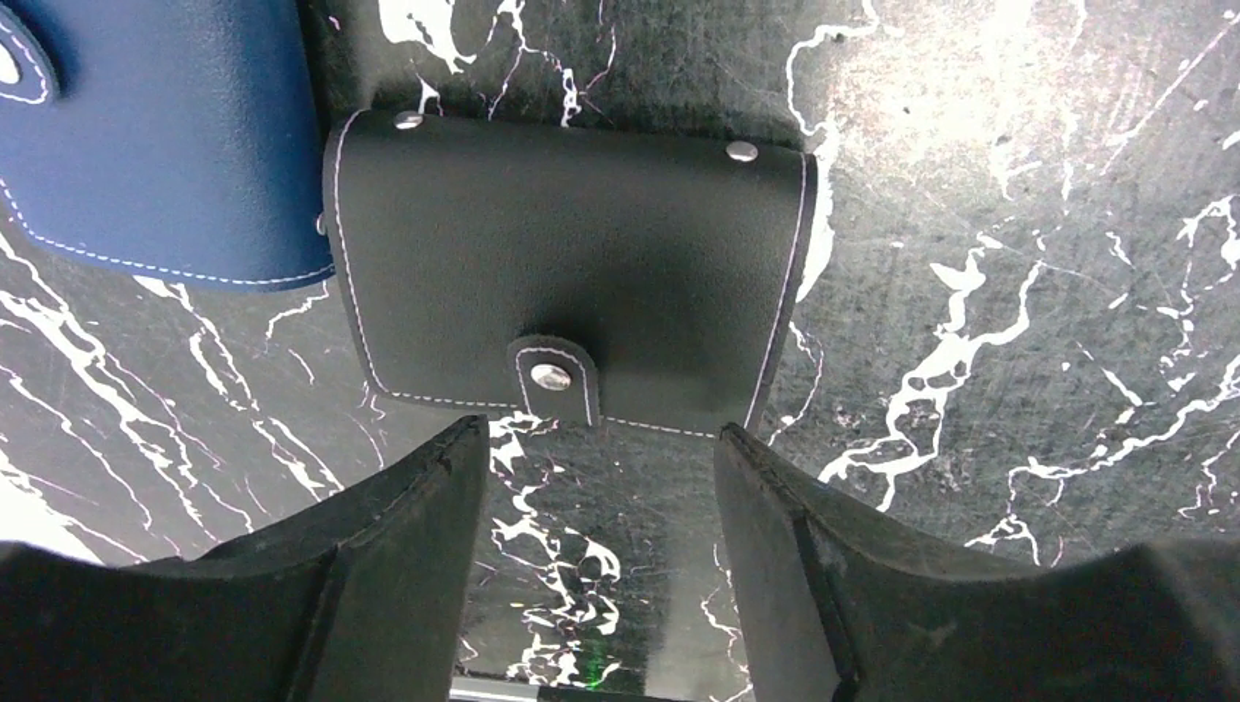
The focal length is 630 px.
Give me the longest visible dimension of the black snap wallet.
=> 10.2 cm
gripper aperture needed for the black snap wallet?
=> 7.1 cm
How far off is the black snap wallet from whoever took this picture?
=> 13.6 cm
